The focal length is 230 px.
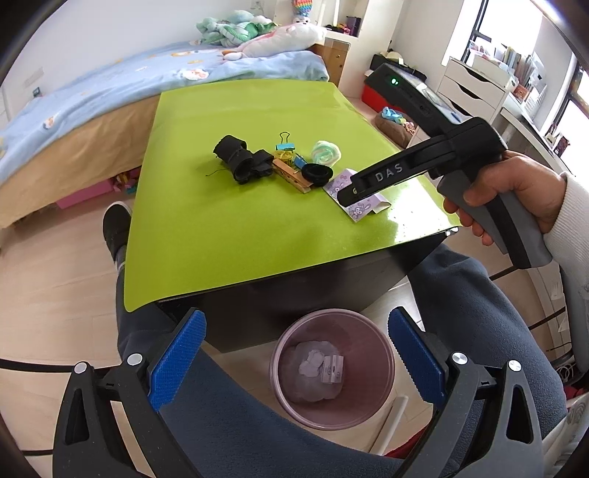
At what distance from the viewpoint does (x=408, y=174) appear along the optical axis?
0.482 ft

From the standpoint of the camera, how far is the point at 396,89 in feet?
0.443

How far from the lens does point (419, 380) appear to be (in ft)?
0.232

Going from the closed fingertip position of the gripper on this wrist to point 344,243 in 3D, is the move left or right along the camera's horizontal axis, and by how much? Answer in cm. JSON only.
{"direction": "right", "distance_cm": 4.9}

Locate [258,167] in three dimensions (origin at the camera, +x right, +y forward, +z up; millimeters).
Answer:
(-44, 242, 93)

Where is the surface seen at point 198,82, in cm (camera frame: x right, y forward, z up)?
(-27.0, 45.1, 45.5)

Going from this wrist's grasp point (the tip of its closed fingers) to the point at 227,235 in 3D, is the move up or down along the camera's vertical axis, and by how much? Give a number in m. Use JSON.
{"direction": "up", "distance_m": 0.048}

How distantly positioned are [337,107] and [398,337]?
518mm

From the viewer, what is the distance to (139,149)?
539mm

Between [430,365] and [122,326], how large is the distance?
1.203ft

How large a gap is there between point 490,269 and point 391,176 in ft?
3.603

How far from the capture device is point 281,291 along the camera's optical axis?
0.788 feet

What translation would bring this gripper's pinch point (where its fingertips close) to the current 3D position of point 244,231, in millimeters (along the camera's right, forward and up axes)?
(-52, 89, 53)

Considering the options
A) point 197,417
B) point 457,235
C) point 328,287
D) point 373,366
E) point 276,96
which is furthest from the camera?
point 457,235

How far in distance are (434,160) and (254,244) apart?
0.560 feet

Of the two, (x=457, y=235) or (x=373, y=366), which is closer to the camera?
(x=373, y=366)

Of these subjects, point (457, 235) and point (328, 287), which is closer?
point (328, 287)

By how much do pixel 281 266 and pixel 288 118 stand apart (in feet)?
1.007

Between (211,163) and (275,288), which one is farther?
(211,163)

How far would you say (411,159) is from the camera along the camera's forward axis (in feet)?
0.465

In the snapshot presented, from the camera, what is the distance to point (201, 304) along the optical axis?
0.658ft

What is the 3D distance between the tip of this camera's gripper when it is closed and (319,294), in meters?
0.176

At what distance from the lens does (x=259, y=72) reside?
1.639ft

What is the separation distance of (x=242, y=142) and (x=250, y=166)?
4.7 centimetres

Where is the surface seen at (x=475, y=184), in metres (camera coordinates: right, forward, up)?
(0.140, 0.132, 0.051)

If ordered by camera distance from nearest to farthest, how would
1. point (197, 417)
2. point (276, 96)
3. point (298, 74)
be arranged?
point (197, 417)
point (276, 96)
point (298, 74)

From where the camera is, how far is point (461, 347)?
21.9 centimetres
